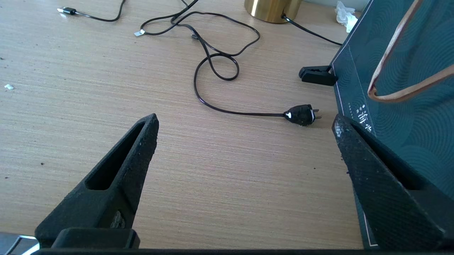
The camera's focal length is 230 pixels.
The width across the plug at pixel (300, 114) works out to 3.3 centimeters.
